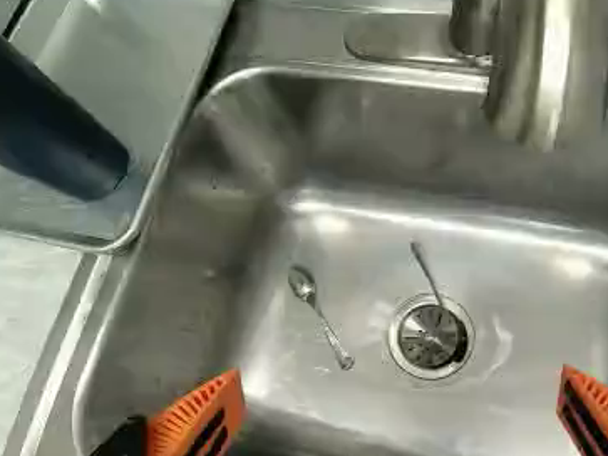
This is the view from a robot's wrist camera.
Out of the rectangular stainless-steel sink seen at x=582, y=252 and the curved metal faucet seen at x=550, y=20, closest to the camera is the curved metal faucet.
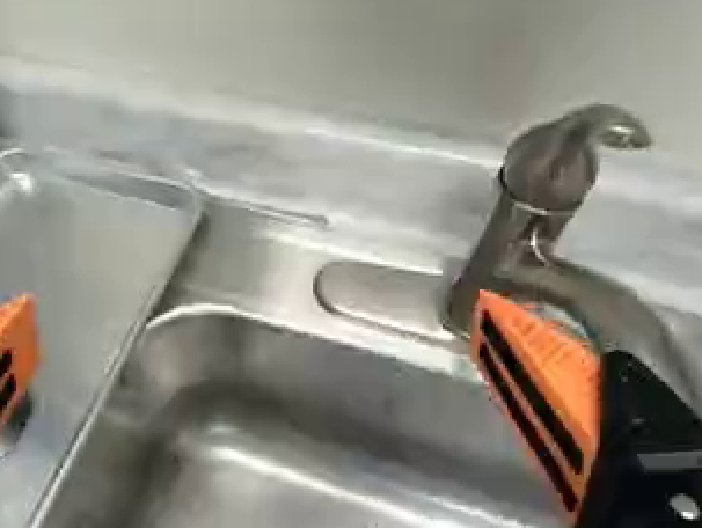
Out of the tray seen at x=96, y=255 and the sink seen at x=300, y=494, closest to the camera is the tray.
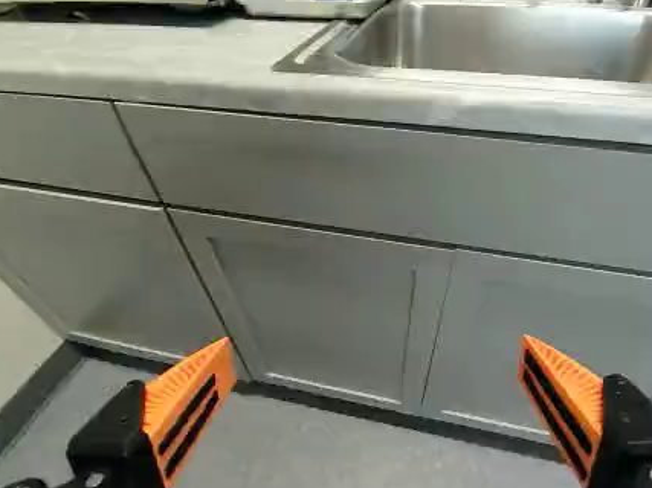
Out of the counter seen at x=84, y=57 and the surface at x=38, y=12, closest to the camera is the counter seen at x=84, y=57.
